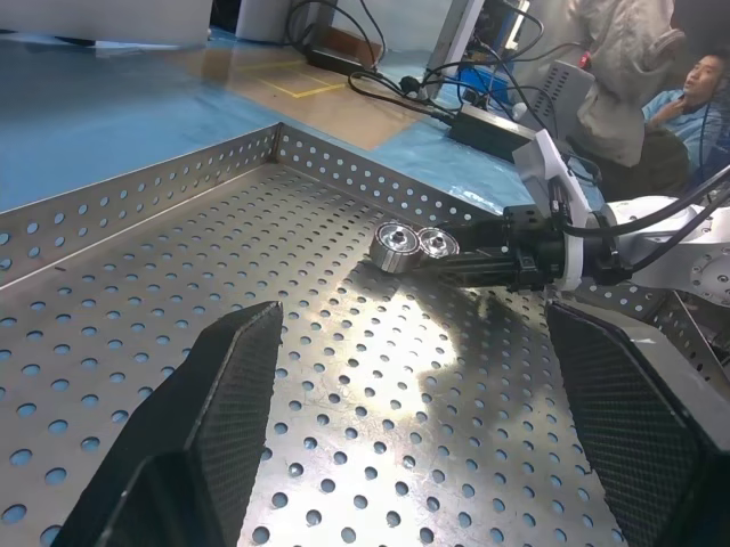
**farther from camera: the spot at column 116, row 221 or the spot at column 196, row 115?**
the spot at column 196, row 115

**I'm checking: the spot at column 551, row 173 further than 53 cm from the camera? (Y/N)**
N

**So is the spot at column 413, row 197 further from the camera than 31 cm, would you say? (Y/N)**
Y

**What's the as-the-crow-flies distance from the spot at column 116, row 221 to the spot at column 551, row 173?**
27.8 cm

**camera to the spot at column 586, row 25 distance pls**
99.6 cm

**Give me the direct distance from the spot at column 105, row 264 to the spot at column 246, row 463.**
21.1 cm

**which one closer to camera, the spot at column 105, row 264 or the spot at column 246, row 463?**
the spot at column 246, row 463

